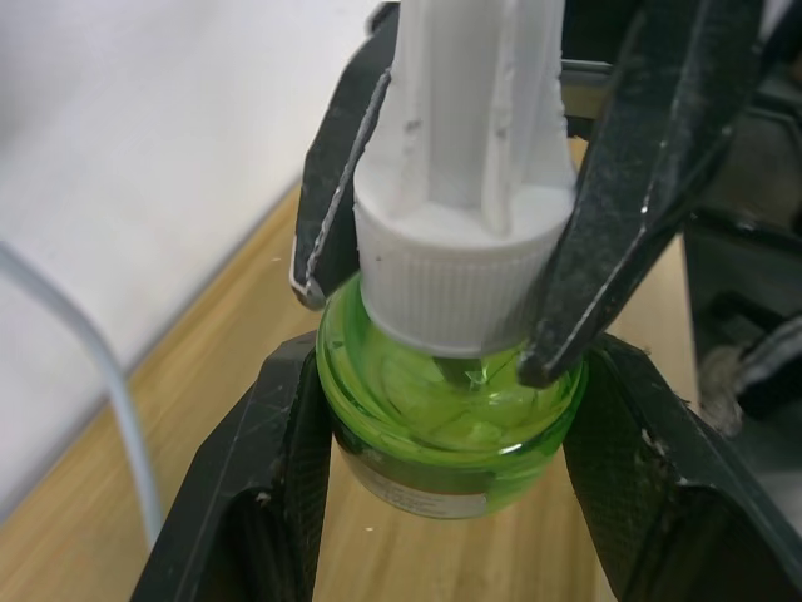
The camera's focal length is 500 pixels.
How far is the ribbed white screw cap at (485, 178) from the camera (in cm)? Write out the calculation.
True span ≈ 2.4 cm
Endpoints: (355, 178), (574, 178)
Span in the image = 574 - 355 = 219 px
Depth = focal length × true span / span in the image = 500 × 2.4 / 219 = 5.5 cm
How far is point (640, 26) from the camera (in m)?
0.06
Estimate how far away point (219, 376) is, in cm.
26.3
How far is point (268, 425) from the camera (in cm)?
6.3
